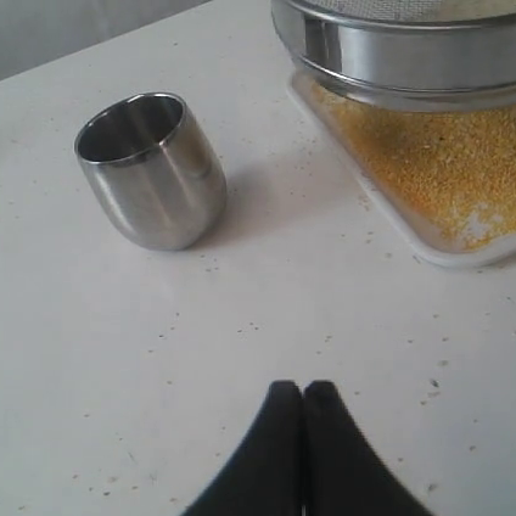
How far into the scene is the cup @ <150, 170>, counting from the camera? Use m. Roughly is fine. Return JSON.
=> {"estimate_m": 0.32}
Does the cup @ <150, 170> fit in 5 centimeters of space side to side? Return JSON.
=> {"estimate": false}
